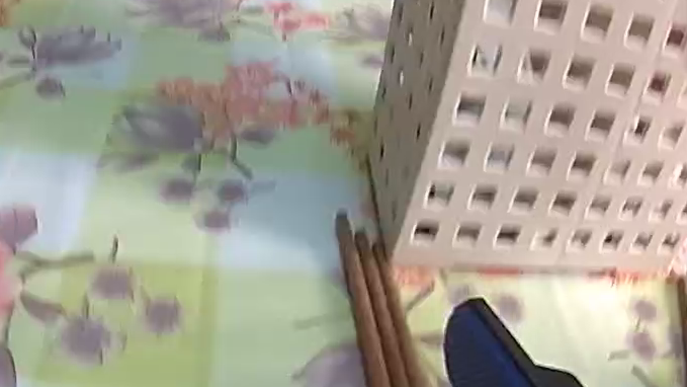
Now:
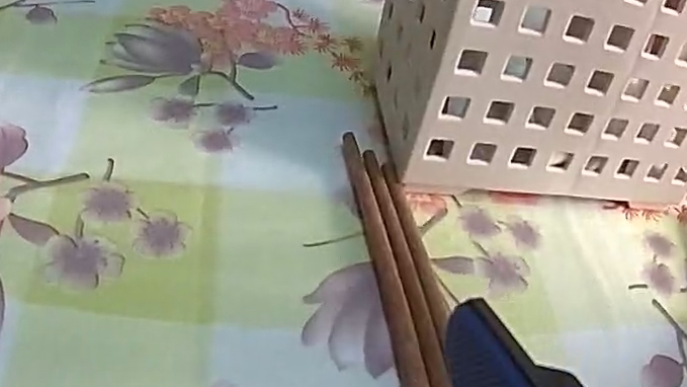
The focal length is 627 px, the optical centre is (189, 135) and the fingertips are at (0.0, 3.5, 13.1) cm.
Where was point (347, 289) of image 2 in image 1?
[333, 367]
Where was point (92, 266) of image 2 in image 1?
[97, 345]
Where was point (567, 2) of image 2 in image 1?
[548, 93]
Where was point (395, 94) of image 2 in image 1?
[386, 175]
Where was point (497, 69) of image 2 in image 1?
[479, 158]
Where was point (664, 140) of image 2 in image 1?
[648, 213]
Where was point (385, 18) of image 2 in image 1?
[380, 97]
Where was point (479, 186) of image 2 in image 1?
[465, 263]
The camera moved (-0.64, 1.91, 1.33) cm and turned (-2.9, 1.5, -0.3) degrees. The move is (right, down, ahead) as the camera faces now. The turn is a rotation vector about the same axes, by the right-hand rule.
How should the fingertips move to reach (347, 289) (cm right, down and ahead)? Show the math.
In image 1: (333, 367)
Lens distortion: too large to triangulate
Estimated depth ≈ 18.5 cm
Right of the camera ≈ 4.9 cm
Down from the camera ≈ 4.8 cm
From the fingertips = (right, down, depth) - fingertips = (4.9, 4.8, 18.5) - (0.0, 3.5, 13.1) = (4.9, 1.3, 5.4) cm
Would closing now pinch that exact spot? no
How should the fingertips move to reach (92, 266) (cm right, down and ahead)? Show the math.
In image 1: (97, 345)
Lens distortion: too large to triangulate
Estimated depth ≈ 18.8 cm
Right of the camera = (x - centre x) * depth / focal length = (92 - 189) * 18.8 / 627 = -2.9 cm
Down from the camera = (y - centre y) * depth / focal length = (266 - 135) * 18.8 / 627 = 3.9 cm
From the fingertips = (right, down, depth) - fingertips = (-2.9, 3.9, 18.8) - (0.0, 3.5, 13.1) = (-2.9, 0.4, 5.7) cm
Would closing now pinch that exact spot? no
